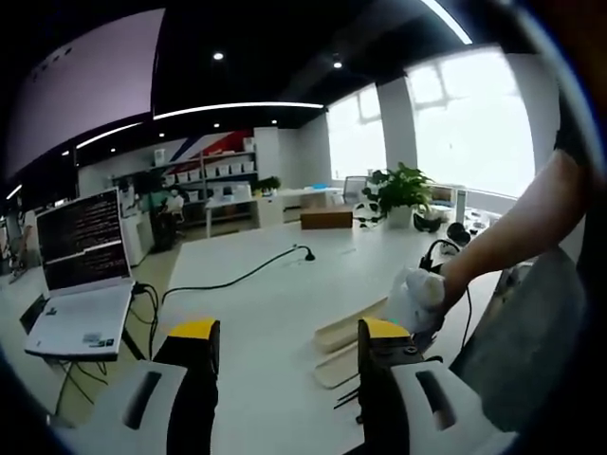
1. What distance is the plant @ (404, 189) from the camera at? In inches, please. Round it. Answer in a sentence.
The plant @ (404, 189) sits 39 inches from the camera.
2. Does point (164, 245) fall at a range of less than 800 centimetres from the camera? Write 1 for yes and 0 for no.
1
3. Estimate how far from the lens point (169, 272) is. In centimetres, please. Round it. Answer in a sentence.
The depth of point (169, 272) is 259 centimetres.
